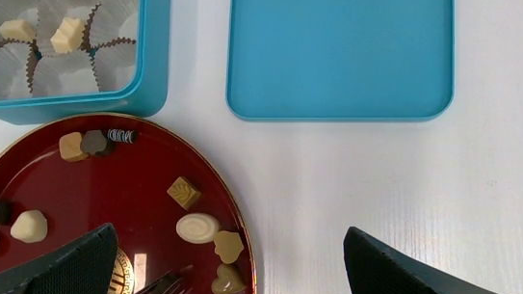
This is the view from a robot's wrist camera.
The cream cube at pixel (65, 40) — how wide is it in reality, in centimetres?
approximately 2.4 centimetres
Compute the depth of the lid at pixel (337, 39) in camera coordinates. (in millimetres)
approximately 330 millimetres
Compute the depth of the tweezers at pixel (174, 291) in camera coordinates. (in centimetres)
approximately 33.2 centimetres
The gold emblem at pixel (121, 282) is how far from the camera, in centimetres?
approximately 34.3 centimetres
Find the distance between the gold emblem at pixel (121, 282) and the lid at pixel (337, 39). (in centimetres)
approximately 29.1 centimetres
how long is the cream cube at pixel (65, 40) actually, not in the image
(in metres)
approximately 0.039 metres
